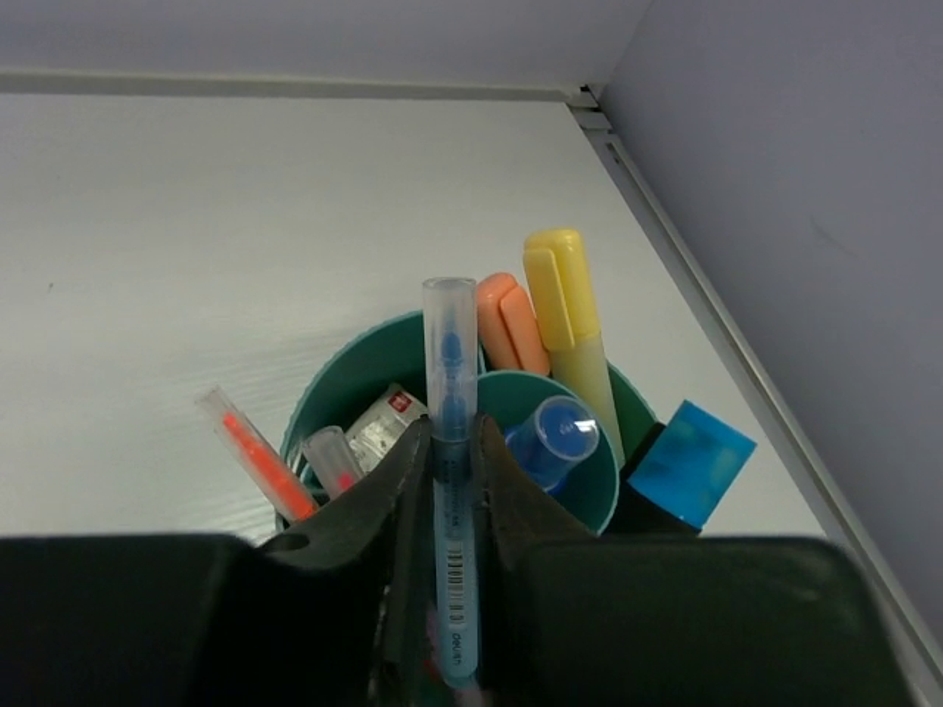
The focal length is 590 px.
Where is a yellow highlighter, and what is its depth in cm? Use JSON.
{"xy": [554, 258], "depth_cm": 21.3}
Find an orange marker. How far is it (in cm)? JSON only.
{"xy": [509, 332], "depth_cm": 22.1}
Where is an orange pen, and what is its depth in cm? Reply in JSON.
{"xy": [254, 452], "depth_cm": 16.2}
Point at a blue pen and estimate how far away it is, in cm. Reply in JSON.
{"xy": [450, 317], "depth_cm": 13.4}
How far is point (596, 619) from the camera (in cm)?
3.1
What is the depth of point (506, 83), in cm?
52.0
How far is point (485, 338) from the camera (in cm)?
22.4
